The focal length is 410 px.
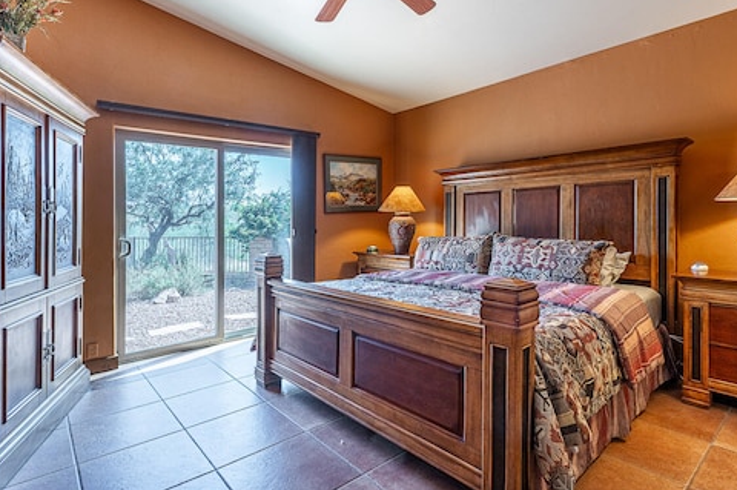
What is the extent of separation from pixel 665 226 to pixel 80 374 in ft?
13.9

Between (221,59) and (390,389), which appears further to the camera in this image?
(221,59)

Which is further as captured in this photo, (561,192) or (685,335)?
(561,192)

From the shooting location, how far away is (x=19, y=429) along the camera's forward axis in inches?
83.4

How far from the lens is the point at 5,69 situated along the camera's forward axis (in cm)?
188

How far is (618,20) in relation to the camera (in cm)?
285

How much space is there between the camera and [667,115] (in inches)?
117

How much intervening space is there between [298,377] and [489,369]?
4.81 feet

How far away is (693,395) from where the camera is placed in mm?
2580

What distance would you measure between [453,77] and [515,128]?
0.78 meters

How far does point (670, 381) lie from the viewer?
9.55 feet

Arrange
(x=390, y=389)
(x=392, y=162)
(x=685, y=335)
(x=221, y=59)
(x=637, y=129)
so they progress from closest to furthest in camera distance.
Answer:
(x=390, y=389) < (x=685, y=335) < (x=637, y=129) < (x=221, y=59) < (x=392, y=162)

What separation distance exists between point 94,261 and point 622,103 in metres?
4.38

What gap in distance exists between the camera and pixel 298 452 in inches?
84.3

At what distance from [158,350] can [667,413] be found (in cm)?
386

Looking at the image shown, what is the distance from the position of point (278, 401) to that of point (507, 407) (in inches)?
67.1

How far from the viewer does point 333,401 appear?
7.78ft

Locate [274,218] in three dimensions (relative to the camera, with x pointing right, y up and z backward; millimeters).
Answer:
(-986, 282, -4341)

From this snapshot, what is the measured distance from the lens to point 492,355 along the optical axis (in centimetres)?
154

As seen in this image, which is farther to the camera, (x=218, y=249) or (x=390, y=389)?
(x=218, y=249)

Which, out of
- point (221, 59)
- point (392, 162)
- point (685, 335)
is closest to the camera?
point (685, 335)

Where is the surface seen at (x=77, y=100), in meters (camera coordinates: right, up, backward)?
(-1.81, 0.90, -2.57)

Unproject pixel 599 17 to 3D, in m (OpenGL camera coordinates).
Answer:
(1.64, 1.62, -2.82)
